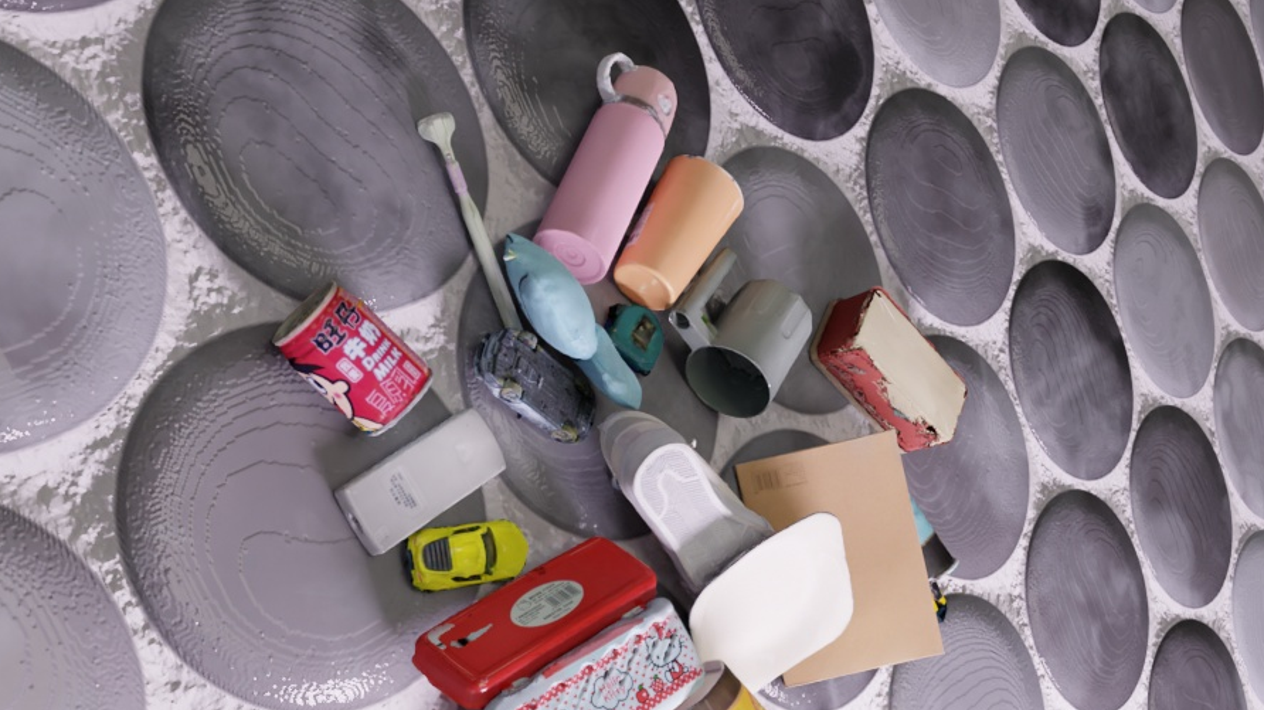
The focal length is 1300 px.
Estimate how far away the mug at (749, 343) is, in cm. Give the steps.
Edges: (780, 282), (699, 400)
Real size ≈ 12.7 cm
Size in the image = sqrt((780 - 699)^2 + (400 - 282)^2) = 143 px
Depth = focal length * real size / size in the image = 1300 * 12.7 / 143 = 115.5 cm
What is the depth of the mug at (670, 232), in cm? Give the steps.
Edges: (716, 164), (641, 305)
Real size ≈ 13.9 cm
Size in the image = sqrt((716 - 641)^2 + (305 - 164)^2) = 160 px
Depth = focal length * real size / size in the image = 1300 * 13.9 / 160 = 112.9 cm
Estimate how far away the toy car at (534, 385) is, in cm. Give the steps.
Edges: (482, 338), (588, 432)
Real size ≈ 11.2 cm
Size in the image = sqrt((588 - 482)^2 + (432 - 338)^2) = 142 px
Depth = focal length * real size / size in the image = 1300 * 11.2 / 142 = 102.5 cm
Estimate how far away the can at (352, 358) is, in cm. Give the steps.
Edges: (298, 306), (407, 412)
Real size ≈ 10.6 cm
Size in the image = sqrt((407 - 298)^2 + (412 - 306)^2) = 152 px
Depth = focal length * real size / size in the image = 1300 * 10.6 / 152 = 90.7 cm
